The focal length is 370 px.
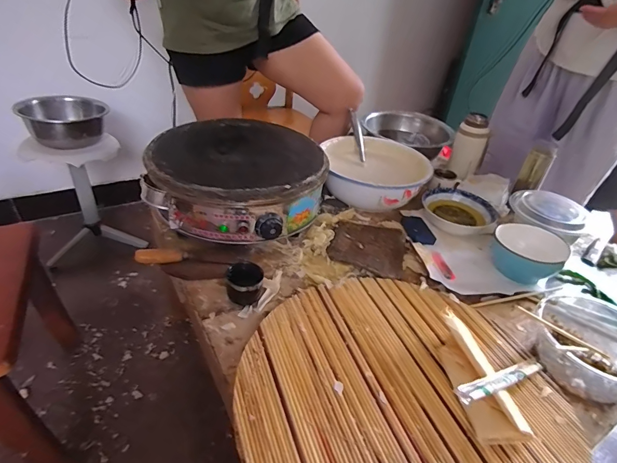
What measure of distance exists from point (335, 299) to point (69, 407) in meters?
0.804

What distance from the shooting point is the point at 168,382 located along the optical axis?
1001 mm

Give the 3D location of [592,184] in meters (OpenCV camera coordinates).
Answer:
(0.762, -0.127, 0.984)

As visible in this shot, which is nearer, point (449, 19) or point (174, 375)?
point (174, 375)

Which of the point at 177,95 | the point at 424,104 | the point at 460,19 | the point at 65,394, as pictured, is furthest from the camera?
the point at 424,104

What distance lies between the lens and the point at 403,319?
2.034 feet

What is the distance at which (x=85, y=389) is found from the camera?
0.992 meters

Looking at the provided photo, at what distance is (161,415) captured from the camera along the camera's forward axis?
0.941m

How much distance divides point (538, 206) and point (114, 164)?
1.649 metres

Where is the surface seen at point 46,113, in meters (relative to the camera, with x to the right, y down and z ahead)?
(-0.910, -0.408, 1.275)

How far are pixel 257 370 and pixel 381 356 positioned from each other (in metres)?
0.186

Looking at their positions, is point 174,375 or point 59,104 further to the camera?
point 59,104

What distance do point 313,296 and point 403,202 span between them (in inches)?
14.23

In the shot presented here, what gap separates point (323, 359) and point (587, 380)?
0.399m

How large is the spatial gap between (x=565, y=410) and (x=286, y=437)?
383 mm

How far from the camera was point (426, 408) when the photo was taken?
0.492 meters

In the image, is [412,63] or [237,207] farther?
[412,63]

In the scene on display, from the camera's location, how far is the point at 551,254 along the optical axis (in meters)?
0.710

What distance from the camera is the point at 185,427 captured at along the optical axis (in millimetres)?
931

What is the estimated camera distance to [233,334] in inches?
22.72

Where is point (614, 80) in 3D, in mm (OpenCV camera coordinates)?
(710, -350, 853)

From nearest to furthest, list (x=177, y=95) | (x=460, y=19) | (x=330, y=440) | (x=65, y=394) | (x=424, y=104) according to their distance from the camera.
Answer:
(x=330, y=440) → (x=65, y=394) → (x=177, y=95) → (x=460, y=19) → (x=424, y=104)

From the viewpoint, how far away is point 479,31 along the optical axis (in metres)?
1.816
